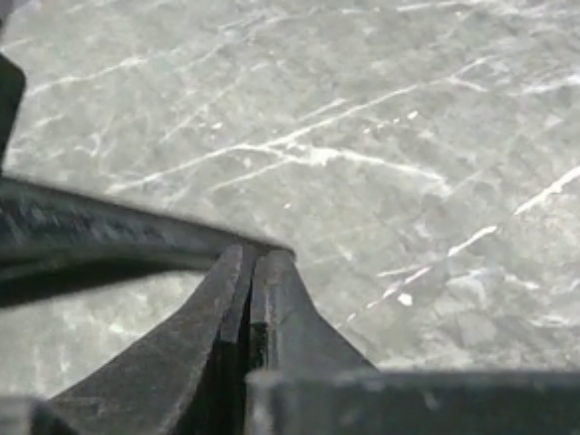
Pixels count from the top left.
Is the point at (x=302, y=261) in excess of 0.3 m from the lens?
Yep

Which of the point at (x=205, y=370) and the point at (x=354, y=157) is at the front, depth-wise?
The point at (x=205, y=370)

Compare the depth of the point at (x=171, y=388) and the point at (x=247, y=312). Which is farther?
The point at (x=247, y=312)

